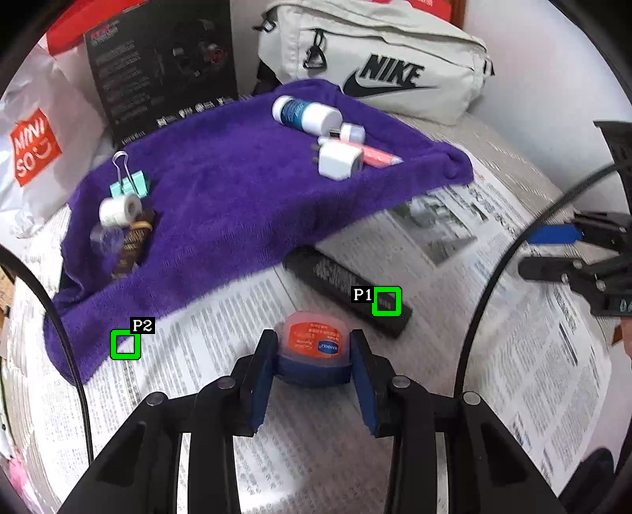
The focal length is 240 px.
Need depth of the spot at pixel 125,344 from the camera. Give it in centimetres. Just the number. 12.1
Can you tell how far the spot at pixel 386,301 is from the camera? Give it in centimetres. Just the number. 13.0
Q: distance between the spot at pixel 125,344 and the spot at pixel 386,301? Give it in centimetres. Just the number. 16.9
